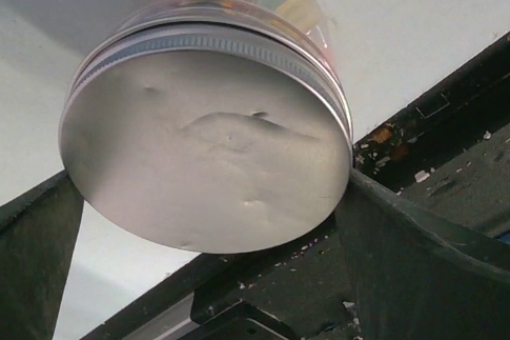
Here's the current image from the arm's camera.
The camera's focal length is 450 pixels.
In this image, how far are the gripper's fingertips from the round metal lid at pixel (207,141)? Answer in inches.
1.2 in
